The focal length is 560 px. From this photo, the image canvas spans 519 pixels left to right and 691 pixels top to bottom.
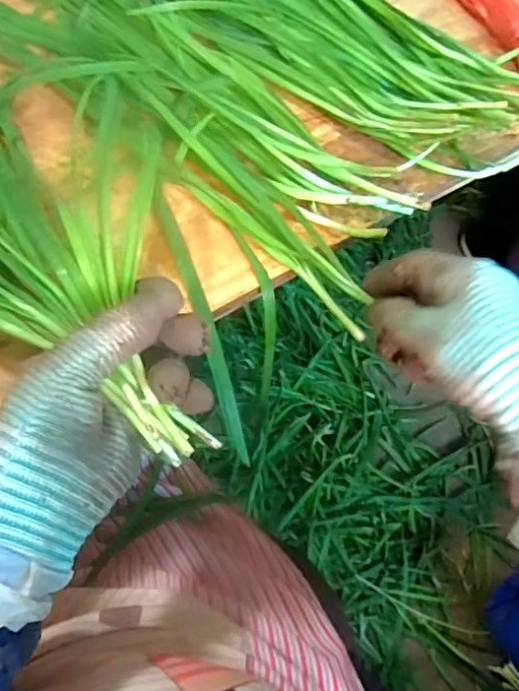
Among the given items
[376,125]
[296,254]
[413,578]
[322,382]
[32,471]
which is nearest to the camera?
[32,471]

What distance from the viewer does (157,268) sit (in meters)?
0.372

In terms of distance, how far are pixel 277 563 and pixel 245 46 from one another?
433 mm

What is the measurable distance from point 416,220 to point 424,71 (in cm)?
83.8

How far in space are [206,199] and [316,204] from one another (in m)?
0.080

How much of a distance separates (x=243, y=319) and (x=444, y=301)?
75.7 centimetres

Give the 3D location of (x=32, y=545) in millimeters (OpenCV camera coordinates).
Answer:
(-97, 86, 238)

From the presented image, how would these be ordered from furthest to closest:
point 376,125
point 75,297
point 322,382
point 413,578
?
point 322,382, point 413,578, point 376,125, point 75,297

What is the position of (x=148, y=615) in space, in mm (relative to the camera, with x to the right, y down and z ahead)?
(-81, 198, 404)

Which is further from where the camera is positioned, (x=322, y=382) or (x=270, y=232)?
(x=322, y=382)

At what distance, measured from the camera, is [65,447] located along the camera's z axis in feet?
0.801

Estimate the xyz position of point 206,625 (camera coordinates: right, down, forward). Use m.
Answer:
(-0.038, 0.202, 0.395)

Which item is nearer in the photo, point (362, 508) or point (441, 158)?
point (441, 158)

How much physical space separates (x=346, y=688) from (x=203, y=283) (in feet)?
1.009

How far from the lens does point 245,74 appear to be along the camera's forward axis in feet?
1.482

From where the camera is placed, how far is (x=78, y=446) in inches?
9.73

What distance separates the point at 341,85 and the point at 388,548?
2.322ft

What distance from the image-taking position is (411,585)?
87.0cm

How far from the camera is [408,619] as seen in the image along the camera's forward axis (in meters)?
0.836

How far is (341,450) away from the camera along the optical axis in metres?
0.959

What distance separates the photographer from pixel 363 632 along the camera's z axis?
81.0 cm

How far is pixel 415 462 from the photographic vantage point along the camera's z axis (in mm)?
980

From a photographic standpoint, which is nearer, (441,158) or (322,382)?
(441,158)
